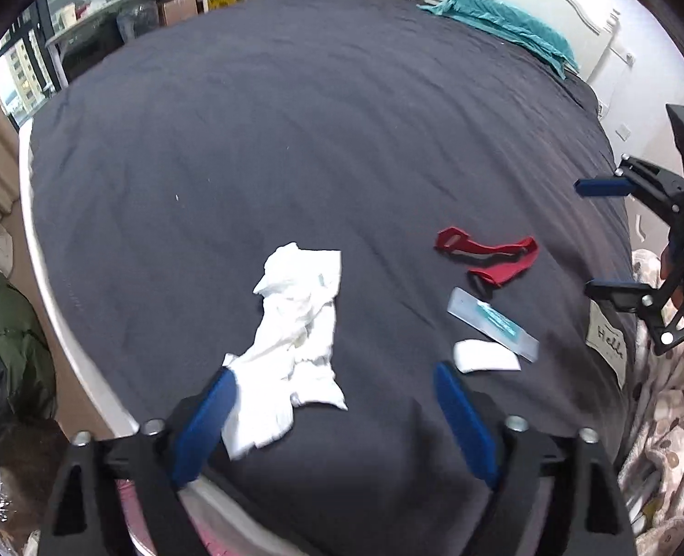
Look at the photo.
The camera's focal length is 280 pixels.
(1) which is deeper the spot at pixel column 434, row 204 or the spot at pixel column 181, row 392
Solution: Comparing the spot at pixel column 434, row 204 with the spot at pixel column 181, row 392, the object at greater depth is the spot at pixel column 434, row 204.
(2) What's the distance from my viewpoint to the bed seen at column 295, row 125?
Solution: From the viewpoint of this photo, the bed seen at column 295, row 125 is 239 mm away.
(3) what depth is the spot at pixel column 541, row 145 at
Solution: The depth of the spot at pixel column 541, row 145 is 306 mm.
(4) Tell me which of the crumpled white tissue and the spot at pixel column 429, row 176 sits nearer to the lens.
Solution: When the crumpled white tissue and the spot at pixel column 429, row 176 are compared by distance to the camera, the closer is the crumpled white tissue.
